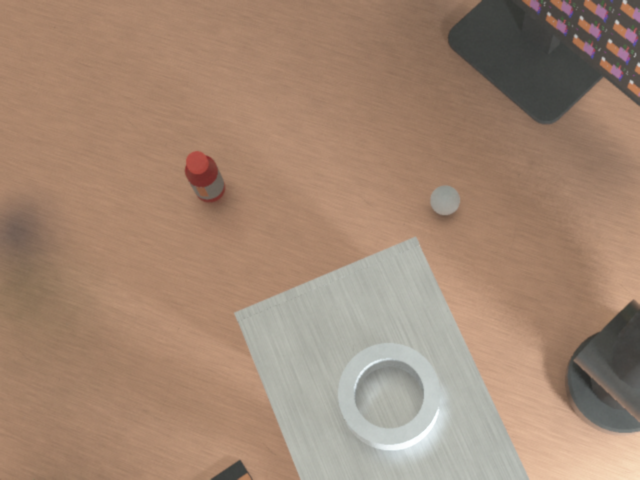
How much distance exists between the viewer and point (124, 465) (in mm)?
1464

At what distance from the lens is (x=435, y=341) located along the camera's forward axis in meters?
1.20

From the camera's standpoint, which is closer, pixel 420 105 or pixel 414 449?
pixel 414 449

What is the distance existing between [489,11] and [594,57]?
0.22 meters

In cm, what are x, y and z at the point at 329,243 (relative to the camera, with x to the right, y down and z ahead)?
(1.4, 0.5, 153.9)

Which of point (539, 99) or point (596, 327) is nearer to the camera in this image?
point (596, 327)

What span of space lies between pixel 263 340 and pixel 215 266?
0.35 meters

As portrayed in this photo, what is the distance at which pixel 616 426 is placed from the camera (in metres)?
1.39

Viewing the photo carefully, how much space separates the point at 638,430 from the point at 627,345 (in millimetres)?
259

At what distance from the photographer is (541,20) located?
1.51 meters

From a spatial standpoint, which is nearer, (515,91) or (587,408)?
(587,408)

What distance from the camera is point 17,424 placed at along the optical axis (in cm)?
149.4

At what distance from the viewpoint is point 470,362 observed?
1187mm

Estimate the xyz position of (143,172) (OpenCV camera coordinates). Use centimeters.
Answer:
(-26.9, -10.3, 159.8)

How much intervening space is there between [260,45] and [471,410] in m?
0.74

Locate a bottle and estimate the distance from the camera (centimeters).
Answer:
[204, 177], 149.5 centimeters

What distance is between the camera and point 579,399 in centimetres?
140.7

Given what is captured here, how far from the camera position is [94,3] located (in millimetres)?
1696
